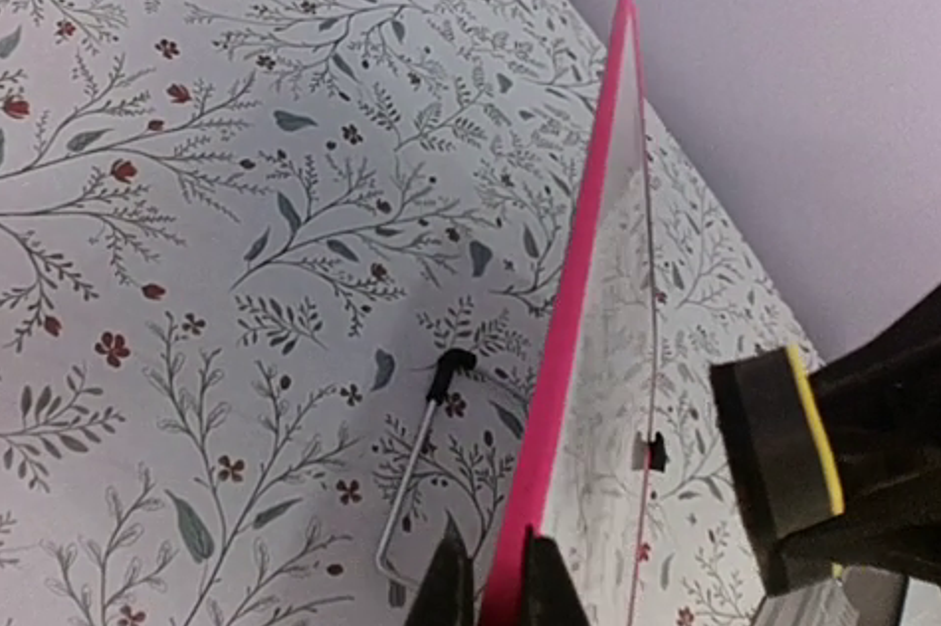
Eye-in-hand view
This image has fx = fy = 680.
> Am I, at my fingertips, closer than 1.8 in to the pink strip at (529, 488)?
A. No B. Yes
B
